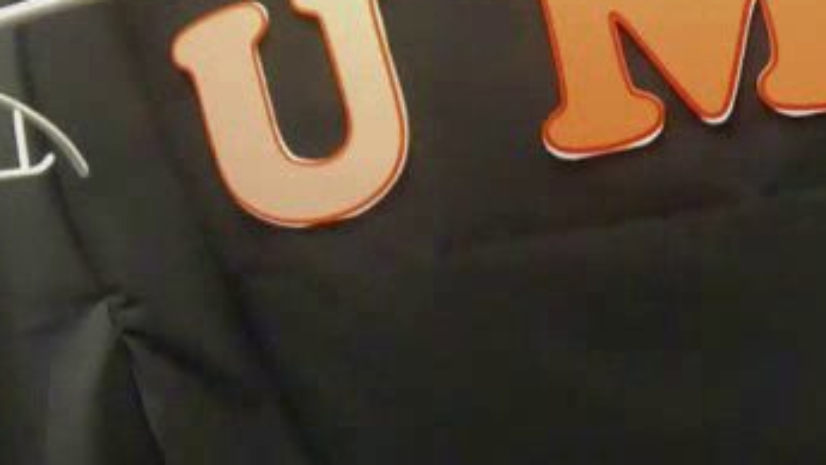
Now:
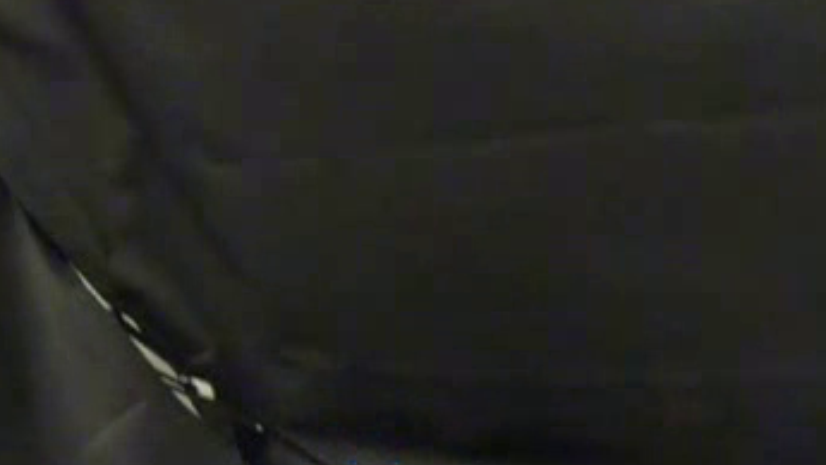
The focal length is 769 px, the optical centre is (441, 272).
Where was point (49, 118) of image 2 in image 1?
[236, 447]
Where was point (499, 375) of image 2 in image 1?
out of view
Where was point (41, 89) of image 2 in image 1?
[230, 422]
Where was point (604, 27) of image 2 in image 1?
[768, 424]
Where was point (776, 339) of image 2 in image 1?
out of view
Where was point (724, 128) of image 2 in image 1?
out of view
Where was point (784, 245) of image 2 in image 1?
out of view
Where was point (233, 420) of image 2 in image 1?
out of view
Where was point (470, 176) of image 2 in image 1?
out of view
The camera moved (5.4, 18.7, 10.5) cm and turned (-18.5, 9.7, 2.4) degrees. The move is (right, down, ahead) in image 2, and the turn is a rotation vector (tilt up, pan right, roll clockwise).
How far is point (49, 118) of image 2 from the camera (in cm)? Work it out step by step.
In image 1: (236, 447)
Lens distortion: too large to triangulate
Depth by eye: about 88.3 cm
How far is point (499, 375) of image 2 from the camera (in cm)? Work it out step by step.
In image 1: out of view, so can't triangulate
Depth by eye: about 100.9 cm
